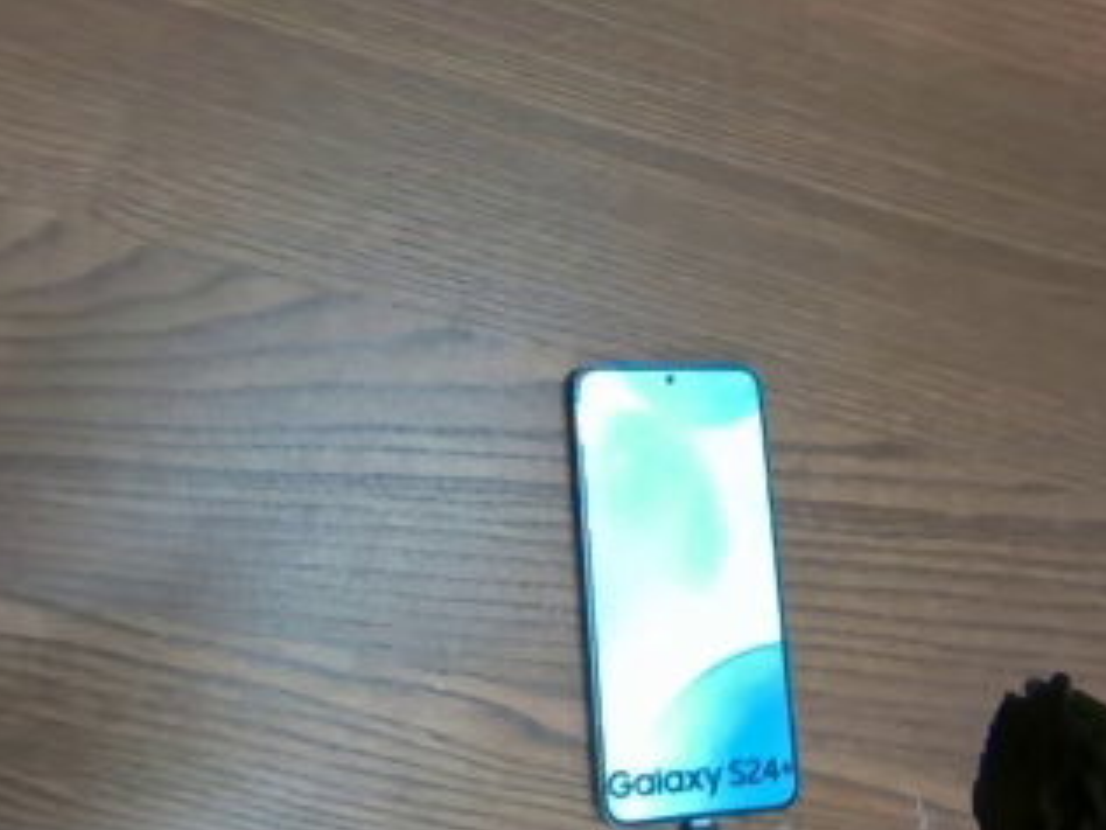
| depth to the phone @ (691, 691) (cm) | 40 |
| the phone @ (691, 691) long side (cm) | 16 |
